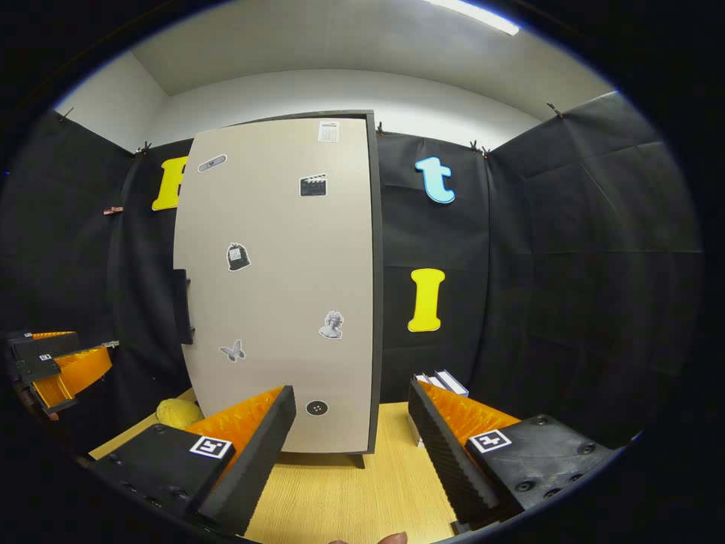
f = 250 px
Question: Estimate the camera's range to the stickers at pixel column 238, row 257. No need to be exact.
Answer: 334 millimeters or so.

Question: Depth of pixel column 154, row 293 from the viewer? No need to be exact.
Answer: Close to 711 millimeters.

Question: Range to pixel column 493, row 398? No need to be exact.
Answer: Estimated at 833 millimeters.

